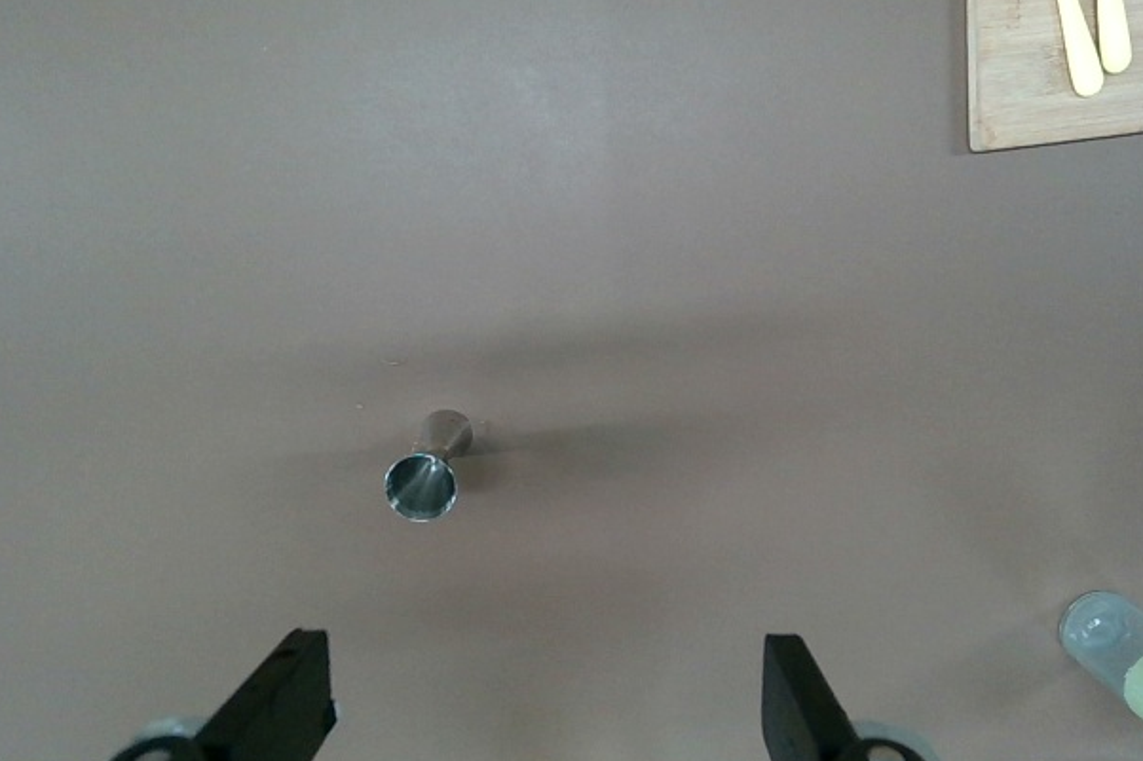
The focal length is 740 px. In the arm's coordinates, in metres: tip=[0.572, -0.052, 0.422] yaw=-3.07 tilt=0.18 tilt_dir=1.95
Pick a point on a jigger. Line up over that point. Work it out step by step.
Jigger: pixel (420, 482)
Going straight down, the gripper lands at: (554, 307)
Error right in the image ≈ -0.095 m
Error up in the image ≈ -0.101 m
Image right, in the arm's axes = (cos(yaw), sin(yaw)) = (cos(-3.07), sin(-3.07)) = (-0.997, -0.072)
Image up, in the arm's axes = (-sin(yaw), cos(yaw)) = (0.072, -0.997)
Move = error right × image right + error up × image up = -0.095 × (-0.997, -0.072) + (-0.101) × (0.072, -0.997) = (0.087, 0.108) m
Goal = tip + move = (0.572, -0.052) + (0.087, 0.108) = (0.659, 0.056) m
Length of the move = √(0.087² + 0.108²) = 0.139 m
Lined up already (within 0.02 m)? 0.139 ≥ 0.02, so no
